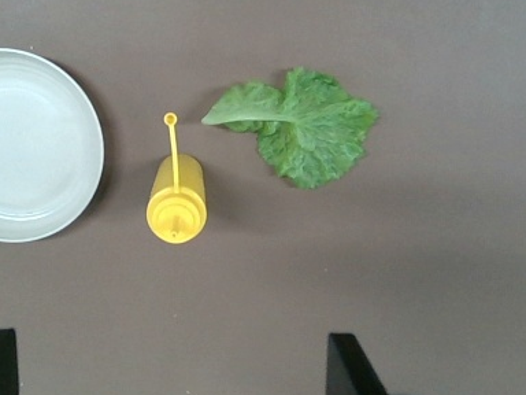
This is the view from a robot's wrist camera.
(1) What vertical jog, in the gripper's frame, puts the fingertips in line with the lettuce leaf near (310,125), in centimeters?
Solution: up by 4.3
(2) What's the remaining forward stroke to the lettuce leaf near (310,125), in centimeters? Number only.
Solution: 37.4
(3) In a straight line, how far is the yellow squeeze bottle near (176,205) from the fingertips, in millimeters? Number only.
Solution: 248
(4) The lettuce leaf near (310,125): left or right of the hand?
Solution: right
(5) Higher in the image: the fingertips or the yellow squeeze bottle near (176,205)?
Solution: the yellow squeeze bottle near (176,205)
